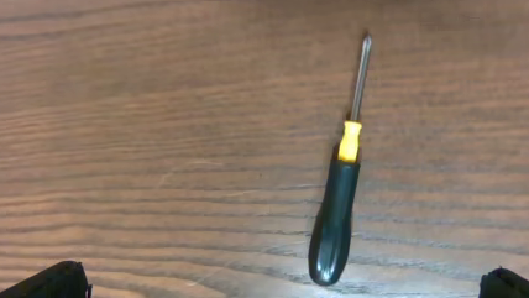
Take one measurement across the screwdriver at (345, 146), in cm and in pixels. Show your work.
Real size ≈ 15.3 cm
Endpoints: (323, 285), (364, 36)
Size in pixels = √((364 − 323)² + (285 − 36)²) = 252 px
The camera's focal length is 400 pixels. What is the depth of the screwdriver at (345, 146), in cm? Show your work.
Depth = focal length × real size ÷ size in pixels = 400 × 15.3 ÷ 252 = 24.3 cm
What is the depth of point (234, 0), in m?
0.259
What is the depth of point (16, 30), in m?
0.293
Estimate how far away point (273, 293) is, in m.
0.267
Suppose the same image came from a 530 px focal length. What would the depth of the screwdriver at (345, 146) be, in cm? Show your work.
Depth = focal length × real size ÷ size in pixels = 530 × 15.3 ÷ 252 = 32.2 cm
